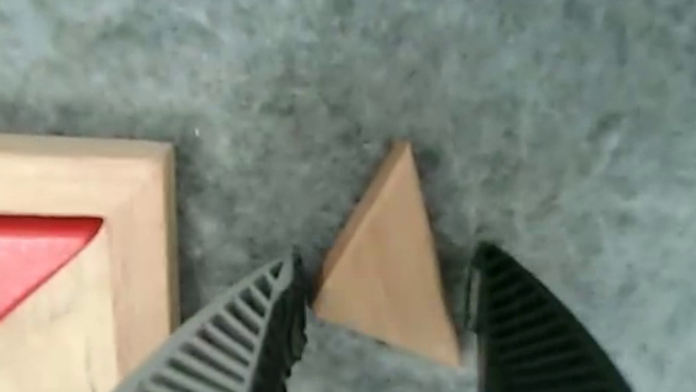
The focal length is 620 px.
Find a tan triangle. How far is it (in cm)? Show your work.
Pixel: (381, 289)
Endpoints: (322, 278), (434, 252)
Size in the image = √((434 − 322)² + (278 − 252)²) = 115 px
Physical size ≈ 2.1 cm
Depth = focal length × physical size / size in the image = 620 × 2.1 / 115 = 11.3 cm
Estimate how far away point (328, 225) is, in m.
0.115
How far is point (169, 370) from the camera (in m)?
0.090
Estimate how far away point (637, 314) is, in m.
0.131
